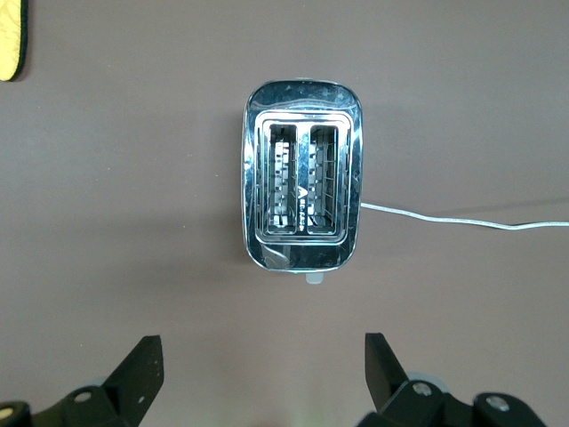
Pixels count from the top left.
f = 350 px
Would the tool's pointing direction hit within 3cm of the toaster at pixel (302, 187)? No.
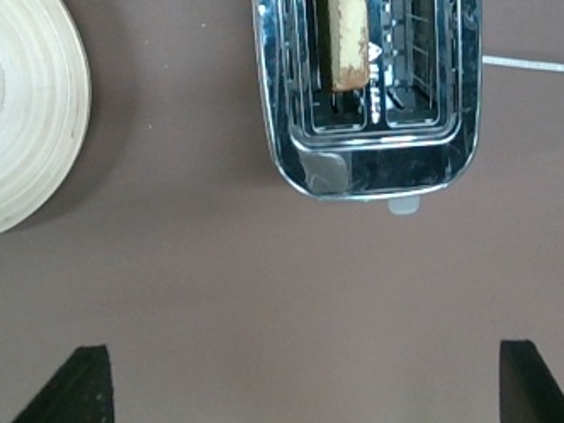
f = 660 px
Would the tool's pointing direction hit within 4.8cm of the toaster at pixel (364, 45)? No.
